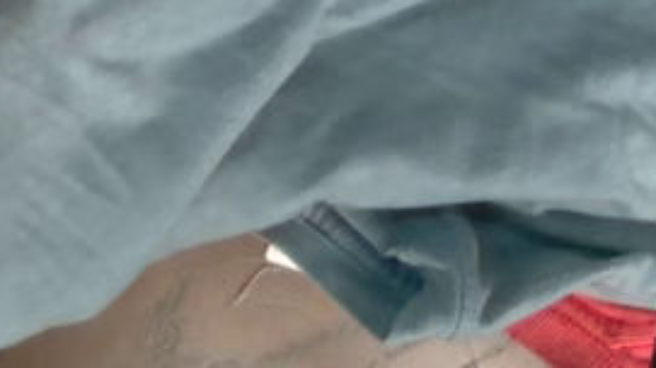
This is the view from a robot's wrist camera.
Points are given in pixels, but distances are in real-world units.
Between the spot at pixel (x=381, y=328) and the spot at pixel (x=548, y=284), the distance is 5.1 cm.
The camera sees the spot at pixel (x=613, y=357) at a depth of 26.1 cm.
The spot at pixel (x=461, y=10) and the spot at pixel (x=119, y=52) are 10.2 cm apart.
